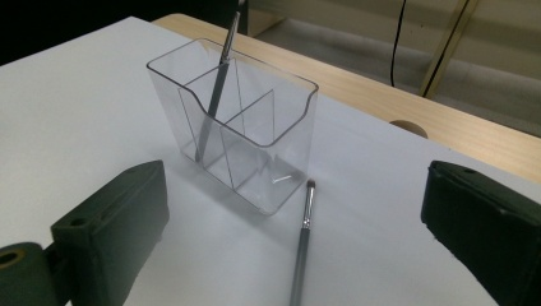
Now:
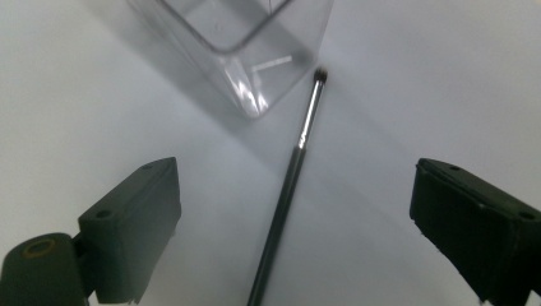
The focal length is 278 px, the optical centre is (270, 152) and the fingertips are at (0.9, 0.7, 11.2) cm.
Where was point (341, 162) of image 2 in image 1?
[337, 237]
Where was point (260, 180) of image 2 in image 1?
[279, 255]
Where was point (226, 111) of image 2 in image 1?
[249, 212]
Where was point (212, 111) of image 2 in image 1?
[239, 212]
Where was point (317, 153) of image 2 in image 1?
[318, 233]
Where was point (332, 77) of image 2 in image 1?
[318, 185]
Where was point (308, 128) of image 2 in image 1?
[309, 212]
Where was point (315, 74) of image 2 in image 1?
[308, 183]
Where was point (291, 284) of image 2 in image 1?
out of view
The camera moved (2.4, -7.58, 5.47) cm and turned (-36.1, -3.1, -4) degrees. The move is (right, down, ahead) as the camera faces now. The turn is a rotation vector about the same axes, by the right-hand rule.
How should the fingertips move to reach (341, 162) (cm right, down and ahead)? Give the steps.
Same point in image 1: (337, 237)
Lens distortion: small
With the camera's turn undone = (337, 237) rotated by (36.1, 3.1, 4) degrees = (354, 61)
Shift in y = 61 − 162 = -101 px
Pixels from centre = 61 − 152 = -91 px
Depth = (focal length × move down − pixels from centre × move ahead) ÷ shift = (278 × (-7.58) − (-91) × 5.47) ÷ (-101) = (-2107.24 − (-497.77)) ÷ (-101) = -1609.47 ÷ (-101) = 15.9 cm
Right of the camera = (x − centre x) × depth ÷ focal length = (341 − 270) × 15.9 ÷ 278 = 4.1 cm
Down from the camera = (y − centre y) × depth ÷ focal length = (162 − 152) × 15.9 ÷ 278 = 0.6 cm
Offset = (right, down, depth) − fingertips = (4.1, 0.6, 15.9) − (0.9, 0.7, 11.2) = (3.2, -0.1, 4.7) cm
Between the fingers? no
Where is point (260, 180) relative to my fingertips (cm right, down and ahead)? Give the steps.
Same point in image 1: (279, 255)
Lens distortion: small
With the camera's turn undone = (279, 255) rotated by (36.1, 3.1, 4) degrees = (293, 75)
Shift in y = 75 − 180 = -105 px
Pixels from centre = 75 − 152 = -77 px
Depth = (focal length × move down − pixels from centre × move ahead) ÷ shift = (278 × (-7.58) − (-77) × 5.47) ÷ (-105) = (-2107.24 − (-421.19)) ÷ (-105) = -1686.05 ÷ (-105) = 16.1 cm
Right of the camera = (x − centre x) × depth ÷ focal length = (260 − 270) × 16.1 ÷ 278 = -0.6 cm
Down from the camera = (y − centre y) × depth ÷ focal length = (180 − 152) × 16.1 ÷ 278 = 1.6 cm
Offset = (right, down, depth) − fingertips = (-0.6, 1.6, 16.1) − (0.9, 0.7, 11.2) = (-1.5, 0.9, 4.9) cm
Between the fingers? no
